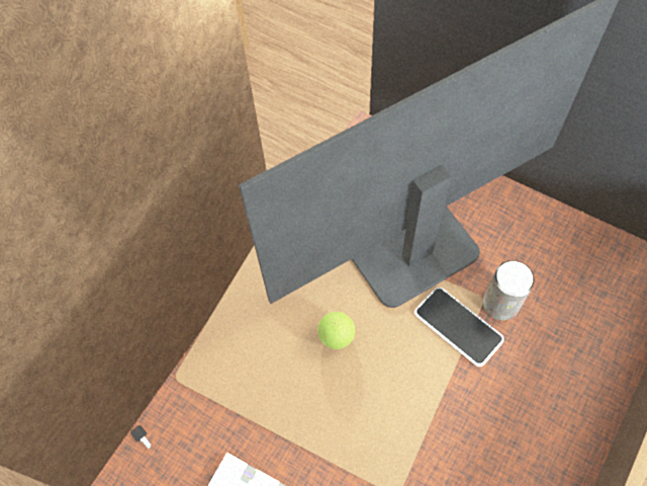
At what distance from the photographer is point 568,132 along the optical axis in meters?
1.342

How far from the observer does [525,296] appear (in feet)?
3.944

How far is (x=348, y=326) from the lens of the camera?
4.068 feet

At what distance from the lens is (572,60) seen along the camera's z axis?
1079 mm

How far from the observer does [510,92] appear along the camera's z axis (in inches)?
41.38

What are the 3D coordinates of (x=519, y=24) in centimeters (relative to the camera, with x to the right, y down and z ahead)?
(33.0, -36.8, 120.0)

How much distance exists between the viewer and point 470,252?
4.426 ft

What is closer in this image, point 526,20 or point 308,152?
point 308,152

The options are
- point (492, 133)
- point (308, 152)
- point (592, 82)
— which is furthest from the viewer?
point (592, 82)

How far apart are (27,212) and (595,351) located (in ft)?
3.357

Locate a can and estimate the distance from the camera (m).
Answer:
[507, 290], 1.191 m

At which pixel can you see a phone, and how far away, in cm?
(459, 326), 128.4 cm

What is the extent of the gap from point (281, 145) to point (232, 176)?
2.195ft

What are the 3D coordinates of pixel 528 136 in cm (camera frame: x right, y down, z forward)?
(35.1, -18.3, 121.9)

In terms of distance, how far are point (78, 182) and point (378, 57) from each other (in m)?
0.652

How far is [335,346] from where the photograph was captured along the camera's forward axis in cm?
124.3

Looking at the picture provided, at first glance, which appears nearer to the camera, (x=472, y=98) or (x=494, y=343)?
(x=472, y=98)

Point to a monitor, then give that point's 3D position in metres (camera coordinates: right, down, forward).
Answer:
[414, 167], at (0.139, -0.115, 1.078)

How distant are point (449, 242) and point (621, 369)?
14.72 inches

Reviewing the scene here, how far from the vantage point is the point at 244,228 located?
2.098 meters
